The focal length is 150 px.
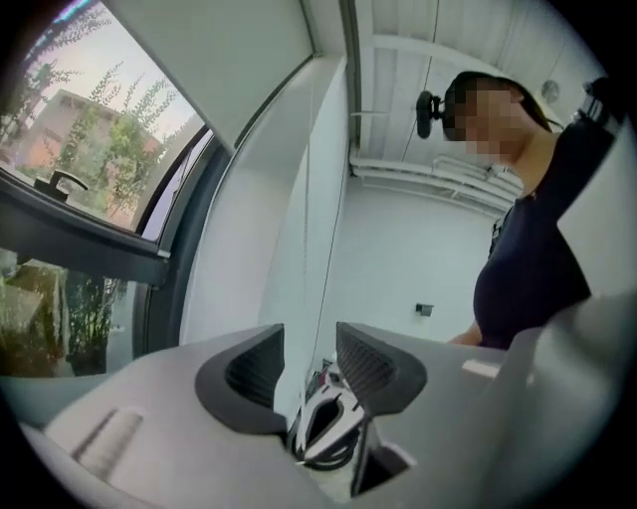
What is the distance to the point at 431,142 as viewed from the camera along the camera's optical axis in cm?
128.7

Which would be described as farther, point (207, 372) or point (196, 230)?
point (196, 230)

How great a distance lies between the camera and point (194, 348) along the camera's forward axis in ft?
0.202

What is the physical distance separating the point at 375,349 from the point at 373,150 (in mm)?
2223

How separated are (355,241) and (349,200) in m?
0.586

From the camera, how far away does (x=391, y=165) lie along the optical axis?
149.7 centimetres

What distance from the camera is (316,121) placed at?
1.156 ft

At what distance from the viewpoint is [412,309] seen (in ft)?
5.035

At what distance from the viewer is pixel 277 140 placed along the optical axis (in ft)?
1.180

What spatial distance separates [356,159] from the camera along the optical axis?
1.566 m

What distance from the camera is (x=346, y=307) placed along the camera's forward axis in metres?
1.662

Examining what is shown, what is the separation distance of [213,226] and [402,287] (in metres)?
1.896

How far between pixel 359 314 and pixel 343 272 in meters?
0.526

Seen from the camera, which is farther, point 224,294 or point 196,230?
point 196,230

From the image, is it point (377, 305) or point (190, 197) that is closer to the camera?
point (190, 197)

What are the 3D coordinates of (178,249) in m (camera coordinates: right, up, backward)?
(-0.333, 0.007, -0.296)

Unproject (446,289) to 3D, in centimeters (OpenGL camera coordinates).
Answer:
(165.9, -47.9, -150.6)
